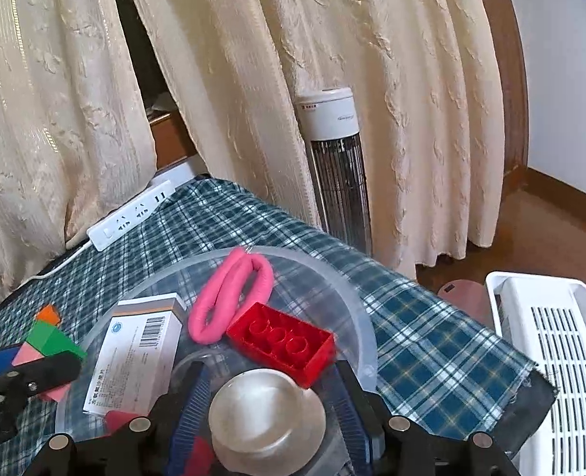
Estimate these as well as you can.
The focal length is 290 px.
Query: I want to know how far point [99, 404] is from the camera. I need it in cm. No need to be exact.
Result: Roughly 14 centimeters.
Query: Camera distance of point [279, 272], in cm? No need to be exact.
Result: Roughly 23 centimeters.
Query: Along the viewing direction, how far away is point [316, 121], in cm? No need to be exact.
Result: Roughly 54 centimeters.
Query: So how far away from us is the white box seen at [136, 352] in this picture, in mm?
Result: Roughly 172 millimeters.
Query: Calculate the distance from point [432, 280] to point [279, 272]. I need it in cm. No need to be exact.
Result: Roughly 114 centimeters.
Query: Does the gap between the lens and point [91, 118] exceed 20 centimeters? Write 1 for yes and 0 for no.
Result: 1
